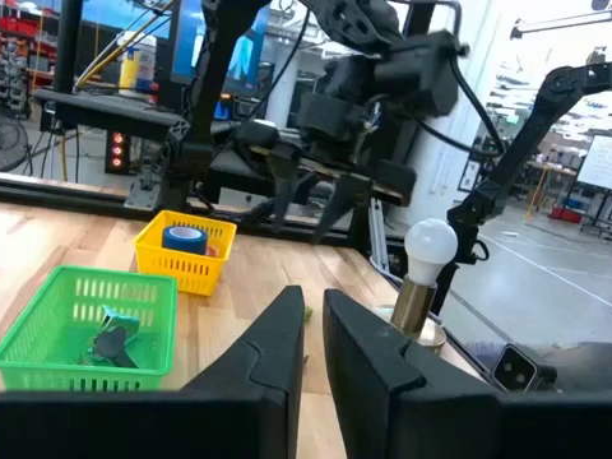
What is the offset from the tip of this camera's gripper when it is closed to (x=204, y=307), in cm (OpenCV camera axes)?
(-13.0, 7.9, 40.1)

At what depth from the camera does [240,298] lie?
55.4 cm

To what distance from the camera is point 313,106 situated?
1.319 ft

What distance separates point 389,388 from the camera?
0.200 feet

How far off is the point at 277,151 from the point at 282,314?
0.35 m

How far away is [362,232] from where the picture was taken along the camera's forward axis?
2.874 ft

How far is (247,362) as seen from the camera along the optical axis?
2.59 inches

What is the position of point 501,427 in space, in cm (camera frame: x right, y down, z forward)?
(1.7, 1.7, 3.7)

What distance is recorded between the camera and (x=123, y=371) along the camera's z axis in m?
0.28

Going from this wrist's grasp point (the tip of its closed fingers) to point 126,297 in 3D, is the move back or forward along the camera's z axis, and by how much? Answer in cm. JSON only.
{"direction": "forward", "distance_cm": 30.7}

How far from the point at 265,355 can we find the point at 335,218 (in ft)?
1.23

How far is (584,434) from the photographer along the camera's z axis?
0.04 m

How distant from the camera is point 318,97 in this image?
0.39 meters

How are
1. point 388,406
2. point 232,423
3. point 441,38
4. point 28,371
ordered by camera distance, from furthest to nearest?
point 441,38
point 28,371
point 388,406
point 232,423

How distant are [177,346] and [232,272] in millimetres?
216

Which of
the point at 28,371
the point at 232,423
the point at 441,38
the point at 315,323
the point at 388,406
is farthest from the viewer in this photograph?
the point at 315,323

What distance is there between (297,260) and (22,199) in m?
0.51

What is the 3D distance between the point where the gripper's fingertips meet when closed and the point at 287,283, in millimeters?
530

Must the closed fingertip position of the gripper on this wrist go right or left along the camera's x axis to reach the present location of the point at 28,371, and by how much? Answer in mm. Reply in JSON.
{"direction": "left", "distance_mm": 189}

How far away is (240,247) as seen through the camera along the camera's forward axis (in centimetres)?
73.6

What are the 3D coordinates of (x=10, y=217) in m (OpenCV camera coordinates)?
(-0.480, -0.020, 0.631)

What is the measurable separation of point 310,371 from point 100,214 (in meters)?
0.51

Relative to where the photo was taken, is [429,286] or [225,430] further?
[429,286]

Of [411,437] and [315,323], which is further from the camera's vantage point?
[315,323]

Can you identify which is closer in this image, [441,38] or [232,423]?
[232,423]

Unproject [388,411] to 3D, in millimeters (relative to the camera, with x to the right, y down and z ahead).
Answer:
(12, 27, 62)

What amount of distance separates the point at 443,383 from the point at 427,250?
44.9 cm
